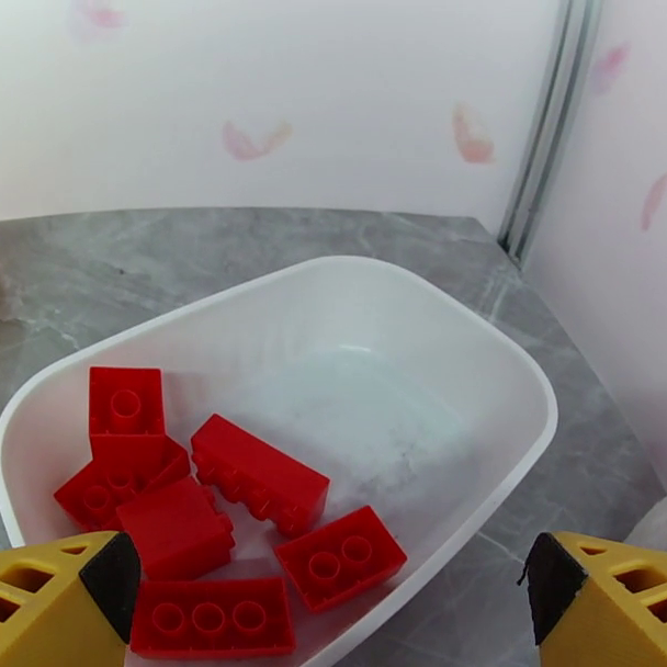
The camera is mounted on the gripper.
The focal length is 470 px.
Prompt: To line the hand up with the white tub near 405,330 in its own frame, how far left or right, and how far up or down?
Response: 44 mm right, then 40 mm down

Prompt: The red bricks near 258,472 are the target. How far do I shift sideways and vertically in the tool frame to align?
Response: 32 mm left, then 54 mm down

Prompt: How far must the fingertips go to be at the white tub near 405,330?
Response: 200 mm

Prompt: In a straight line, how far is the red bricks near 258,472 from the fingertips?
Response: 106 mm

